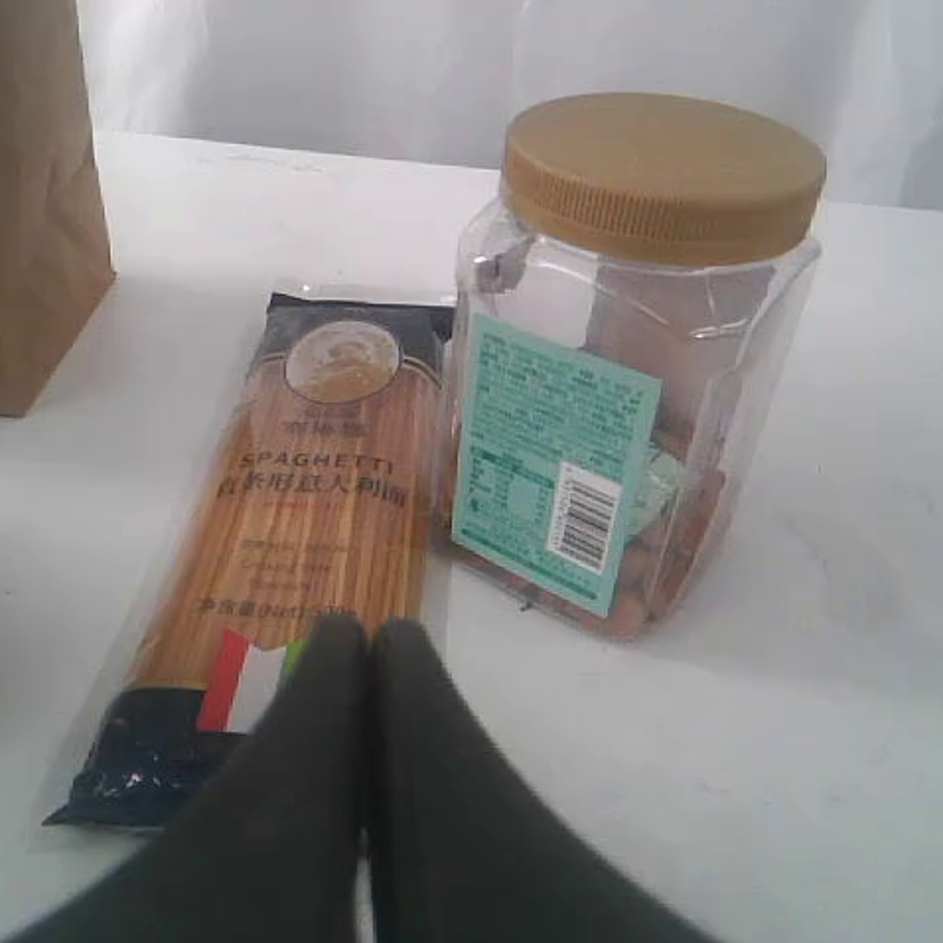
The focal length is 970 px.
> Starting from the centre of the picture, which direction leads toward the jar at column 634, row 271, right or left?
right
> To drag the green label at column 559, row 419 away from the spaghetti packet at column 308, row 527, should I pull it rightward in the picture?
yes
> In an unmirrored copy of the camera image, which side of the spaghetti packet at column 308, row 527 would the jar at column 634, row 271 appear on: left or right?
right
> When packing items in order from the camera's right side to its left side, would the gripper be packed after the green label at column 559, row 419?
yes
